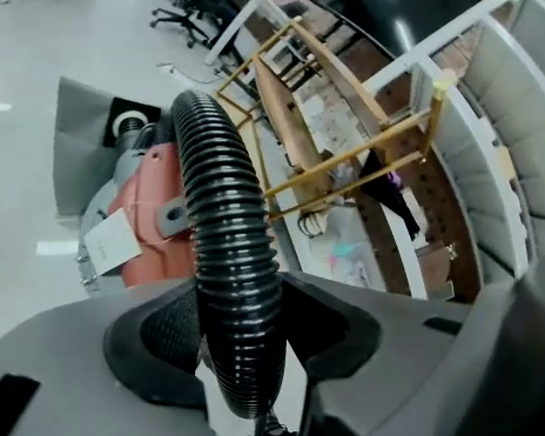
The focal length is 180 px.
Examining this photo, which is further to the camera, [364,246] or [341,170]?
[364,246]

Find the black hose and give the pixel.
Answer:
[224, 193]

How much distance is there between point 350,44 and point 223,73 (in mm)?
1132

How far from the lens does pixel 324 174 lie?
2.129 ft

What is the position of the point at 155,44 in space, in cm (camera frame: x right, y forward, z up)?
(-82.2, 75.1, 126.9)

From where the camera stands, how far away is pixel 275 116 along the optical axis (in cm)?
51.3

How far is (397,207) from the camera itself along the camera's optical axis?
62.0cm

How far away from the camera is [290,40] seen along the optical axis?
0.923 metres

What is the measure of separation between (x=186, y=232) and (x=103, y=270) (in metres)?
0.131

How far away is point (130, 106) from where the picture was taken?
0.199 m

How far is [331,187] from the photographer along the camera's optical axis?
0.677 meters

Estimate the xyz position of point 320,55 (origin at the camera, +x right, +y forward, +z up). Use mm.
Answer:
(177, 434, 507)

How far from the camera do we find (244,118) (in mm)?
978

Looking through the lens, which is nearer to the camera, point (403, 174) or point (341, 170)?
point (341, 170)

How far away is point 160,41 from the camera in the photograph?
2.601ft

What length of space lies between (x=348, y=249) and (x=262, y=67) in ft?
3.419

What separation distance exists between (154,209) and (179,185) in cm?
4.3

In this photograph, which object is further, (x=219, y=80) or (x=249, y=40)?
(x=249, y=40)
